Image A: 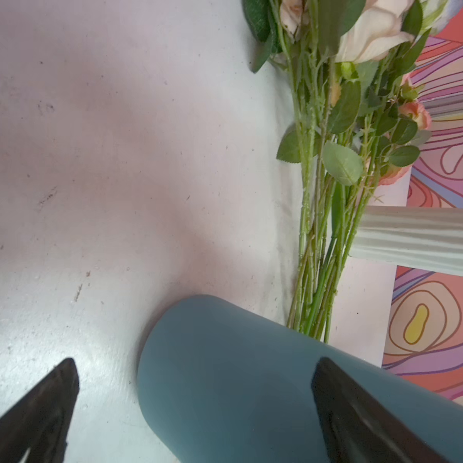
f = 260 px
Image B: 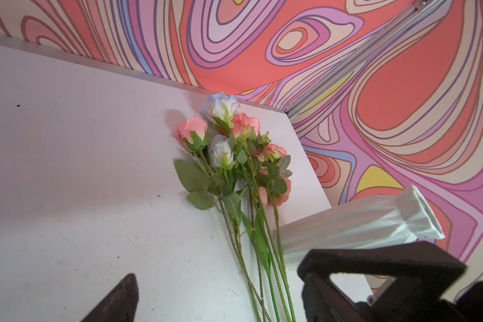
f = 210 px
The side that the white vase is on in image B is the right.
